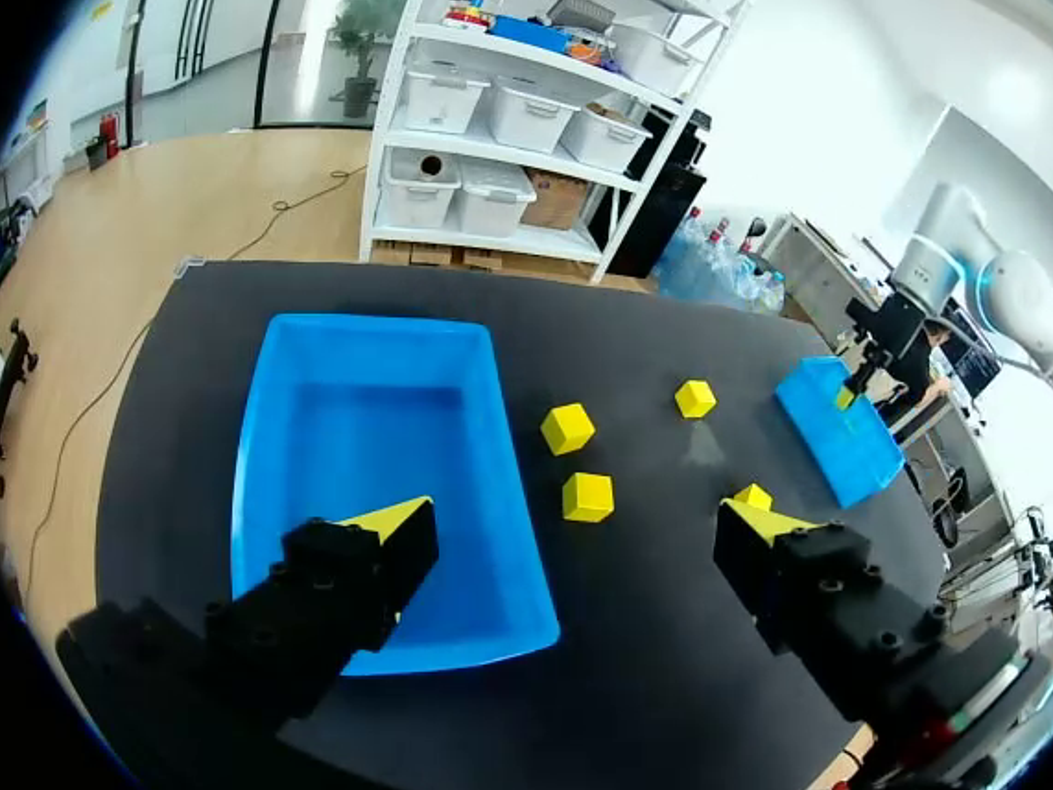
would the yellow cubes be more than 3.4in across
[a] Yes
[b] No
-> [b]
